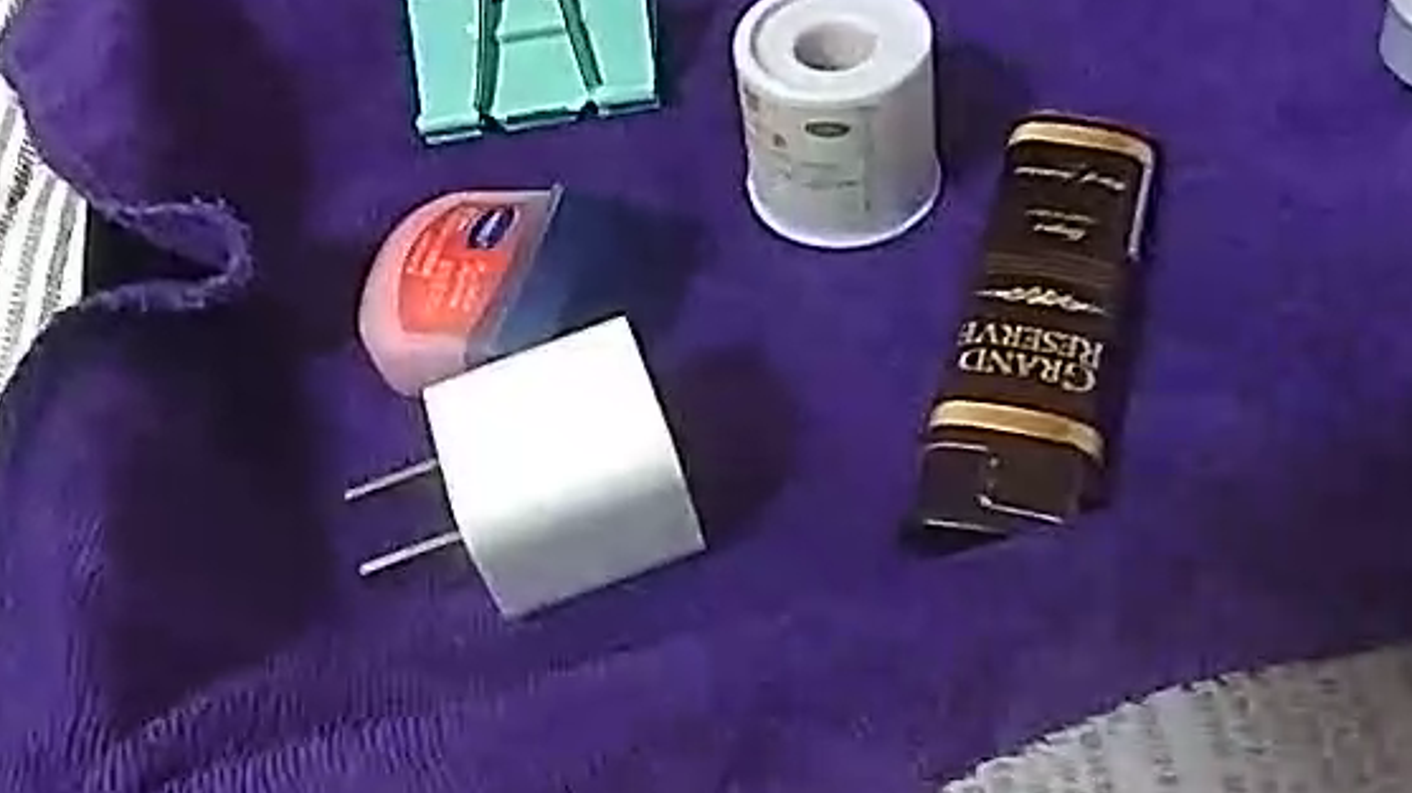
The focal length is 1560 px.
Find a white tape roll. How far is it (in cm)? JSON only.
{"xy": [835, 110], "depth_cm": 21.2}
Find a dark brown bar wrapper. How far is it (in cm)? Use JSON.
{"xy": [1038, 333], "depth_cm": 21.1}
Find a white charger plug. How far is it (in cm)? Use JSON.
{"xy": [558, 464], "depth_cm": 18.5}
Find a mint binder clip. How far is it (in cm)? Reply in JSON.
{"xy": [531, 34], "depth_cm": 24.6}
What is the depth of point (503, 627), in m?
0.20
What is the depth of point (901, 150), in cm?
22.3
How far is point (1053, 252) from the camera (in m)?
0.22
